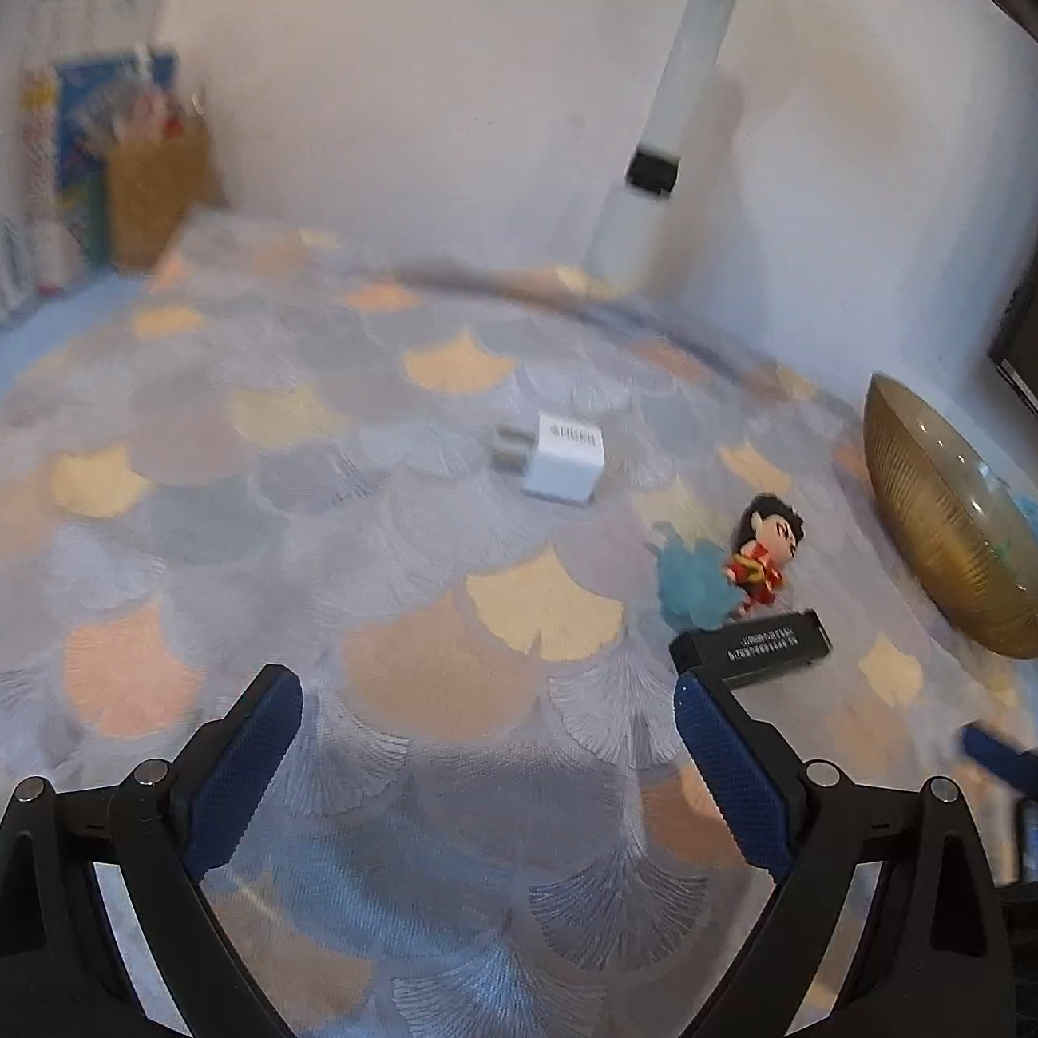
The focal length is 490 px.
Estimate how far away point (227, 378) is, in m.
0.21
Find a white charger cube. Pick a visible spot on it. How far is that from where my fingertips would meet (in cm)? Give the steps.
Where the fingertips would meet: pixel (483, 660), depth ≈ 13.1 cm
White charger cube: pixel (567, 459), depth ≈ 18.7 cm
Forward = object depth - fingertip depth = 18.7 - 13.1 = 5.6 cm
Right of the fingertips ≈ 3.2 cm
Down from the fingertips ≈ -6.3 cm
Total distance = sqrt(forward^2 + right^2 + down^2) = sqrt(5.6^2 + 3.2^2 + (-6.3)^2) = 9.0 cm
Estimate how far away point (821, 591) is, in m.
0.21
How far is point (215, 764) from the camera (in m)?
0.07
